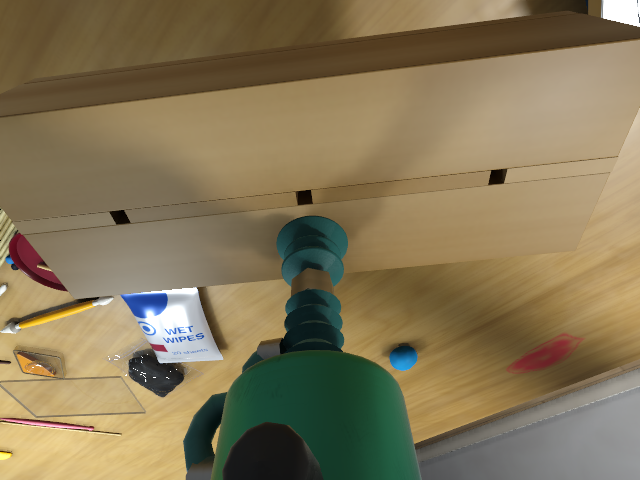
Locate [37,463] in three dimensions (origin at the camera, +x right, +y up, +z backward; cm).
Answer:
(-45.8, -36.2, -58.2)

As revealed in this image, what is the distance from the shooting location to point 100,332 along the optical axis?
372mm

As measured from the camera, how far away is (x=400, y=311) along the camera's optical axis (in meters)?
0.365

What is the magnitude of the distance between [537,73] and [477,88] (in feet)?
0.049

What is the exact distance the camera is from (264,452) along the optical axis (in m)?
0.046

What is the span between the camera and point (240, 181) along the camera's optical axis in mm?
109

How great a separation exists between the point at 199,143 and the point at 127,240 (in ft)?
0.153

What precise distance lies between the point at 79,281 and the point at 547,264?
0.355 m

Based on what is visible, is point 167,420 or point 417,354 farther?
point 167,420

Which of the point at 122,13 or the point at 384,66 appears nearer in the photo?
the point at 384,66

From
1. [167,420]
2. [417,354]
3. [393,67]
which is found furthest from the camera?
[167,420]

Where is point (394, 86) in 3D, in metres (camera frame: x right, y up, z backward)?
(0.019, 0.040, -0.093)

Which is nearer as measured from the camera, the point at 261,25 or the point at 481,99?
the point at 481,99

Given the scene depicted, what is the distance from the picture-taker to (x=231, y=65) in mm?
112

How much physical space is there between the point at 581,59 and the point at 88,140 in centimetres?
13.1

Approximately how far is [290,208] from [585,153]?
0.090 m

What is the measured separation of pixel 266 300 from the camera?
0.348 meters

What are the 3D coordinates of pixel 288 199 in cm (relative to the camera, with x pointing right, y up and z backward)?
(-1.0, 1.3, -11.4)

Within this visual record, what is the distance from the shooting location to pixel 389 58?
98 mm

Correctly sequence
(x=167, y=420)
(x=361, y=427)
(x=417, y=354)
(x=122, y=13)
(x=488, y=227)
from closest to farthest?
(x=361, y=427), (x=488, y=227), (x=122, y=13), (x=417, y=354), (x=167, y=420)

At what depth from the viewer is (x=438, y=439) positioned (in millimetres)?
2396

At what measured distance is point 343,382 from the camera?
65mm

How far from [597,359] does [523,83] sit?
0.478m
